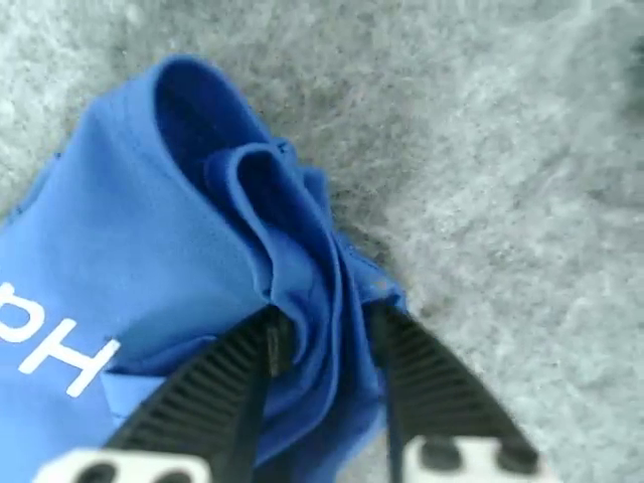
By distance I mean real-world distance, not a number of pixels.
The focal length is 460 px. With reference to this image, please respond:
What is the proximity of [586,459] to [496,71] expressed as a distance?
0.469 ft

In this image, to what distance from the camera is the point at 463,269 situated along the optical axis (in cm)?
12.6

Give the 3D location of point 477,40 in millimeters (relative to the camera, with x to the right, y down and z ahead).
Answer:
(35, -42, 97)

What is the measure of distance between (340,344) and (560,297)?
2.50 inches

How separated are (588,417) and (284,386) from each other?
10.4 centimetres

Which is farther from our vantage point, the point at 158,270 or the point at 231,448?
the point at 158,270

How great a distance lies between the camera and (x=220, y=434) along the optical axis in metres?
0.086

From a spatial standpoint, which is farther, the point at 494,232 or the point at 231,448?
the point at 494,232

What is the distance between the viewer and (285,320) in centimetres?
12.1

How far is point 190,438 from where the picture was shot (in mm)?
84

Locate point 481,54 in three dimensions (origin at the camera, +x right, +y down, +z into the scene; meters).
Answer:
(0.036, -0.039, 0.099)

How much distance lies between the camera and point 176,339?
13.4cm

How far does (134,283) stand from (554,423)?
0.142 metres

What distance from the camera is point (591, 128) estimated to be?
4.14 inches

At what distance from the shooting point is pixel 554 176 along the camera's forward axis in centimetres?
11.2

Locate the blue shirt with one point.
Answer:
[152,231]

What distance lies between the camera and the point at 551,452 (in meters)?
0.161
